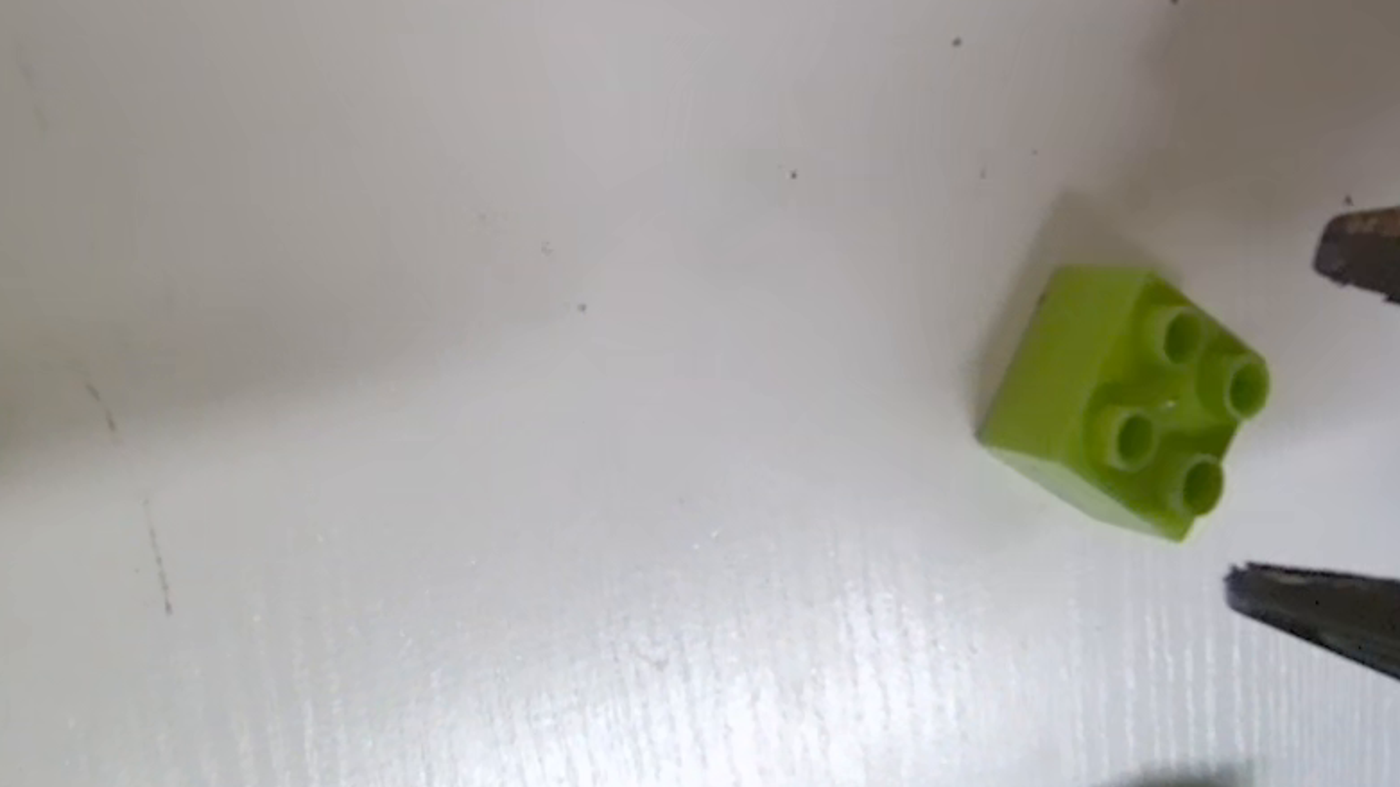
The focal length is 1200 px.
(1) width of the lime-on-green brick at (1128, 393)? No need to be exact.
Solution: 36 mm
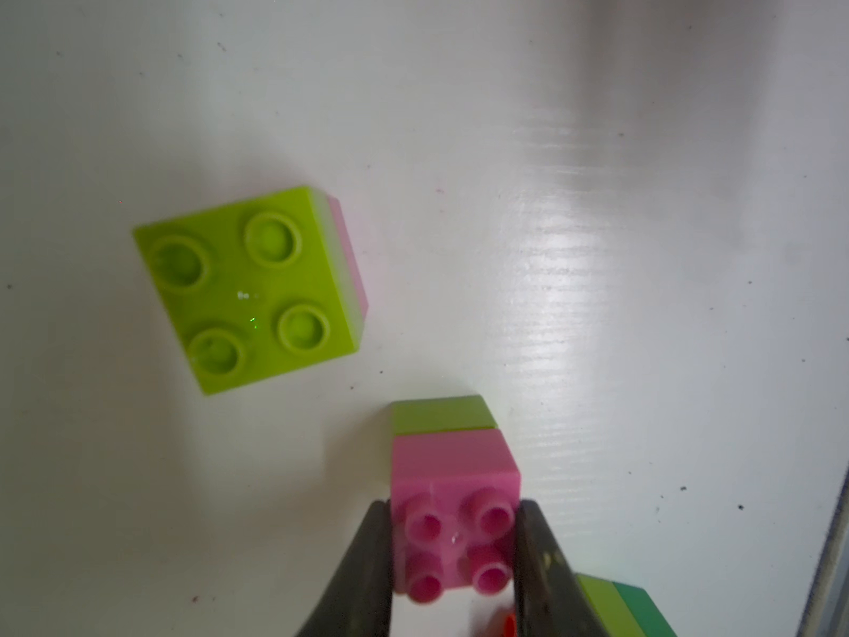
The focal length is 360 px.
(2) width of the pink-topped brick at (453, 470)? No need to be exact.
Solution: 29 mm
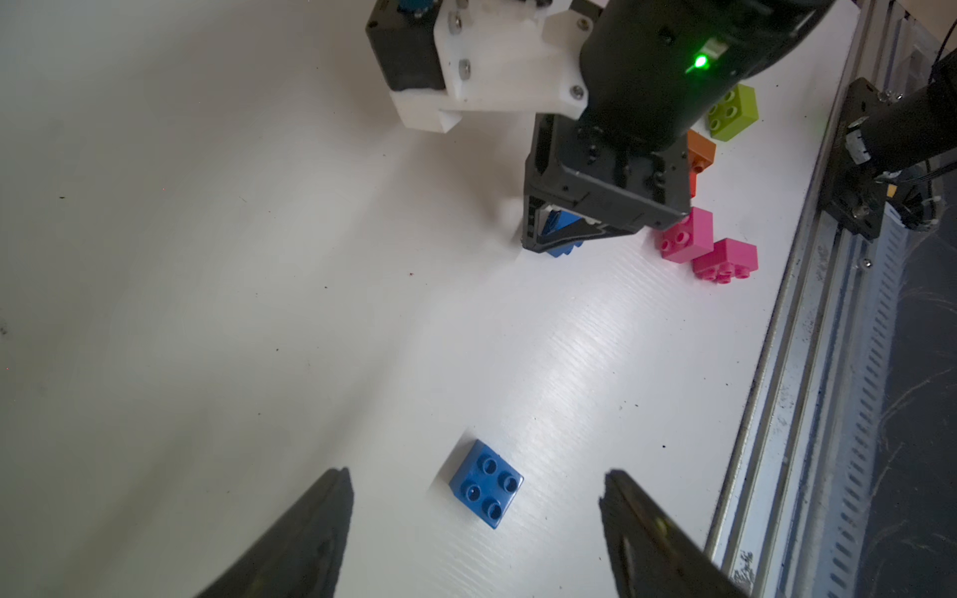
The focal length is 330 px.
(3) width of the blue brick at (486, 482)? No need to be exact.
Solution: 36 mm
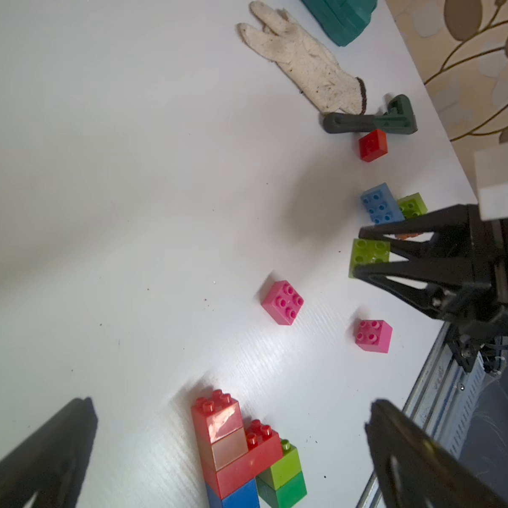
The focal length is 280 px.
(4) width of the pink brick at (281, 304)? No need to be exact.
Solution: 36 mm
